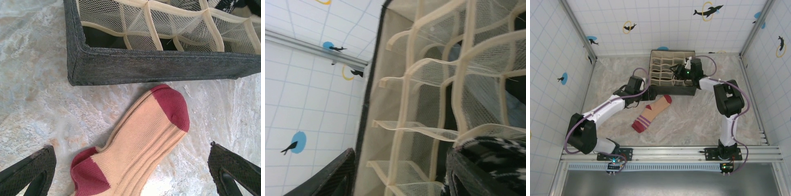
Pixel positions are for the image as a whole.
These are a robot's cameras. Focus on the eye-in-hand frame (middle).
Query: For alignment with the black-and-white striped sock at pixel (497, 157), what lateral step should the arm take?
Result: 57 mm right
